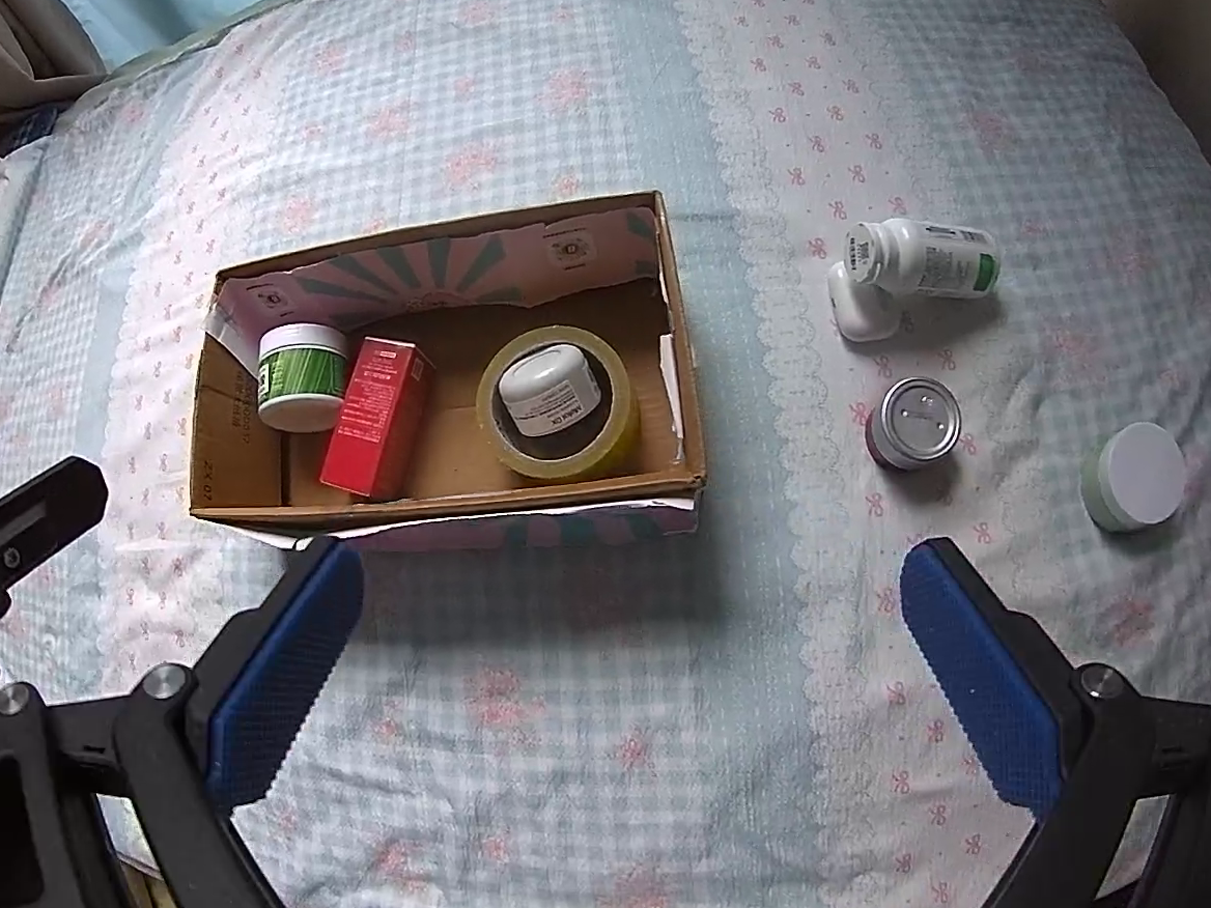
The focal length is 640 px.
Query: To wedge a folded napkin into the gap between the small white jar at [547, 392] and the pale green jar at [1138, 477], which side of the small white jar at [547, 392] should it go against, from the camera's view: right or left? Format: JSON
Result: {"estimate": "right"}
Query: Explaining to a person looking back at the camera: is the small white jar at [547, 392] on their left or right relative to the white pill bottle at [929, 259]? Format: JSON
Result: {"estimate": "right"}
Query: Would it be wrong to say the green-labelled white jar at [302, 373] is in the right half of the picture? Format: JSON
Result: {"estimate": "yes"}
